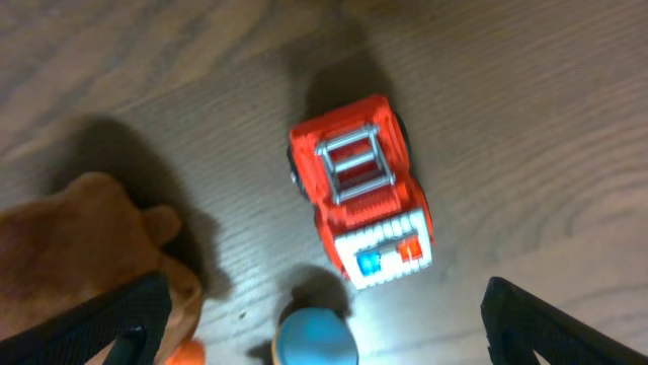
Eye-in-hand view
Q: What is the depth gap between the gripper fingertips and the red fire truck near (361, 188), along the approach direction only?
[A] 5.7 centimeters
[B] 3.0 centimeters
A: [A] 5.7 centimeters
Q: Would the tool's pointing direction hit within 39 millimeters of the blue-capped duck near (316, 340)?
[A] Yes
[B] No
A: [B] No
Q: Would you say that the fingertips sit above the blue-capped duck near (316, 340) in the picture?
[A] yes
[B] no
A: [A] yes
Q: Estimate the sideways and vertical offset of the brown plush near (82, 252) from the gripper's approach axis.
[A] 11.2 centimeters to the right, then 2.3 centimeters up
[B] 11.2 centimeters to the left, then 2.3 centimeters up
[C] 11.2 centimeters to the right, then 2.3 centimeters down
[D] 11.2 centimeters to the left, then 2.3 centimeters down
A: [D] 11.2 centimeters to the left, then 2.3 centimeters down
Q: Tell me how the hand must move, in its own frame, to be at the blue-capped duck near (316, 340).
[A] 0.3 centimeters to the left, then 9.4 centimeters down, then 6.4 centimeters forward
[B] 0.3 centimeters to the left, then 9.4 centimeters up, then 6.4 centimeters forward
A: [A] 0.3 centimeters to the left, then 9.4 centimeters down, then 6.4 centimeters forward
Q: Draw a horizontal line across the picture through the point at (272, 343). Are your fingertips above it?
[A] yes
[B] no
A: [A] yes
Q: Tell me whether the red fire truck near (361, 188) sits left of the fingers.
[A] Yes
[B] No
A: [B] No
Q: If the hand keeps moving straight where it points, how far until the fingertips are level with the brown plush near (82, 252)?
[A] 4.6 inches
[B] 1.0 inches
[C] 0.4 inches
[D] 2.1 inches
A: [D] 2.1 inches
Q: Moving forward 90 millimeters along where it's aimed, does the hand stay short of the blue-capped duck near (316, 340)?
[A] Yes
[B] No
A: [B] No
